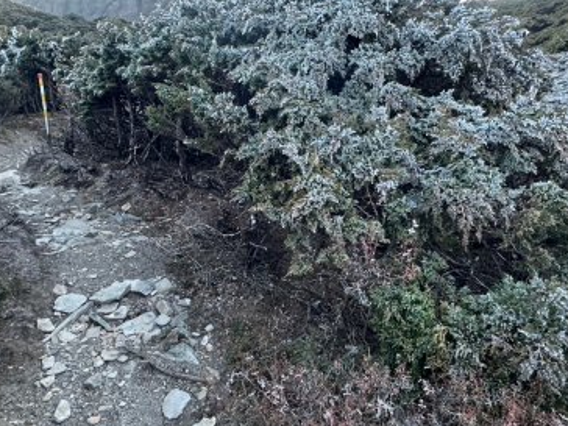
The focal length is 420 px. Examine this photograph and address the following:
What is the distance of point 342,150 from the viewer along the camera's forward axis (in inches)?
144

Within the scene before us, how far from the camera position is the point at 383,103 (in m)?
4.24

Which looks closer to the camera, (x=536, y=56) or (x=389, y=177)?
(x=389, y=177)

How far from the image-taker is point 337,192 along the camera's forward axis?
3.38 meters

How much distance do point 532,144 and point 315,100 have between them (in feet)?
6.89

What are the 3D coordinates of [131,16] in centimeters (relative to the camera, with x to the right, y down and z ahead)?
(-1446, -1875, 3787)

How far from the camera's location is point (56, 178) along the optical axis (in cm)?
670

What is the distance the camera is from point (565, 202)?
324cm

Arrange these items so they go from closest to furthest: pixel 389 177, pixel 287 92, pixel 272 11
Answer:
pixel 389 177
pixel 287 92
pixel 272 11

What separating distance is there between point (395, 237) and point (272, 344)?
1295mm

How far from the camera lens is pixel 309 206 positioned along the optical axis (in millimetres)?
3226

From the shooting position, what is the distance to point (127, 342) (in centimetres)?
362

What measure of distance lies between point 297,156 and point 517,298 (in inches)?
75.3

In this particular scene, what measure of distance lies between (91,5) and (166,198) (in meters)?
44.7

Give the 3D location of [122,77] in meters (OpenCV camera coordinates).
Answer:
(-2.36, -2.00, 5.93)

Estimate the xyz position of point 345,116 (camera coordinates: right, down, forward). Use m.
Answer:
(0.61, -0.97, 4.06)

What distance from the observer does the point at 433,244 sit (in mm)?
3598

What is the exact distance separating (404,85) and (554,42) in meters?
16.6

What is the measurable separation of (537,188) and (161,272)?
356cm

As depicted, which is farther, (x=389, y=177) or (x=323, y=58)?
(x=323, y=58)

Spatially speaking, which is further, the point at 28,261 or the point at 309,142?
the point at 28,261

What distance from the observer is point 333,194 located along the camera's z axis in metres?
3.30

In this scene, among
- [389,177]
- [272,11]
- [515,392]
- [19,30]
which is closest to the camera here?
[515,392]
